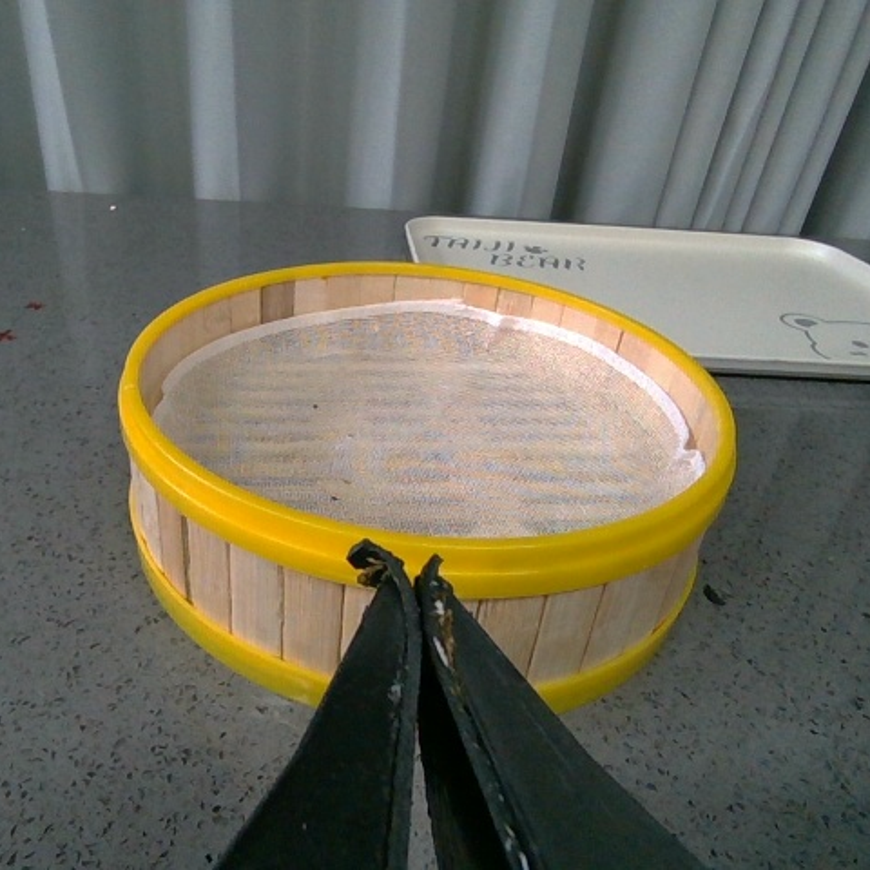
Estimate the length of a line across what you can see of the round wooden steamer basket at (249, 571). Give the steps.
True size ≈ 18.0 cm
Edges: (132, 476), (726, 493)
Apparent size = √((726 - 132)² + (493 - 476)²) = 594 px
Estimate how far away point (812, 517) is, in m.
0.31
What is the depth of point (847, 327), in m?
0.51
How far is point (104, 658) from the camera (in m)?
0.22
